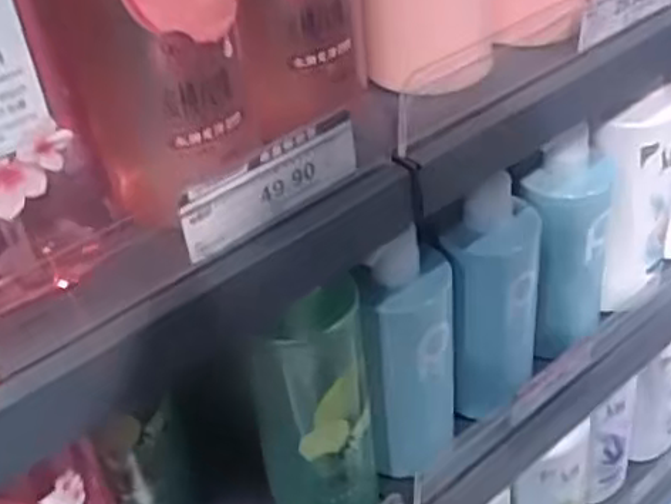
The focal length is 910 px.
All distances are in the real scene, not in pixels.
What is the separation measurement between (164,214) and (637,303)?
21.10 inches

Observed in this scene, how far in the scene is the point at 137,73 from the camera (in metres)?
0.39

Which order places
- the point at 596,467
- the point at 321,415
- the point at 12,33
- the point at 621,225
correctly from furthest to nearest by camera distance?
1. the point at 596,467
2. the point at 621,225
3. the point at 321,415
4. the point at 12,33

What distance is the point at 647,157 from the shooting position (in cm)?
73.2

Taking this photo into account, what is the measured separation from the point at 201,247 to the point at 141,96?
0.07 m

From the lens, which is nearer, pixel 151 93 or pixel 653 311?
pixel 151 93

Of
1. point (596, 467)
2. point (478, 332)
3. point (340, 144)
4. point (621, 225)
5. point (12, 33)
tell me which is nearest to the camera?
point (12, 33)

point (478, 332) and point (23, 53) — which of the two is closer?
point (23, 53)

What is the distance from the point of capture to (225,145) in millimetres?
424

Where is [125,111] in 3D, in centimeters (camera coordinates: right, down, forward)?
(-9.3, -6.2, 40.6)

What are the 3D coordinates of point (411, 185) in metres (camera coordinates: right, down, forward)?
(0.040, -0.035, 0.473)

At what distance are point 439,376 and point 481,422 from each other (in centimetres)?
9.8

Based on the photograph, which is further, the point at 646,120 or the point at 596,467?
the point at 596,467

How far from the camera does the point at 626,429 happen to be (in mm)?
1007

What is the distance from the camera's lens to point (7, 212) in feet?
1.22

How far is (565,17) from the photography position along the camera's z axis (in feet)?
1.82

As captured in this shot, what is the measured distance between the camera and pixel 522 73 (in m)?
0.53

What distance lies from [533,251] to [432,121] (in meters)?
0.20

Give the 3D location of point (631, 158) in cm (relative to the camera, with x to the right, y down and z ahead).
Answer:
(24.3, -7.6, 73.3)

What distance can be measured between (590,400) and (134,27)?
57.5cm

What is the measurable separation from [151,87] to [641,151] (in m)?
0.47

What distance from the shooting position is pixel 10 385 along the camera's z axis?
38.0cm

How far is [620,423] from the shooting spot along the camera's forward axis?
3.267 feet
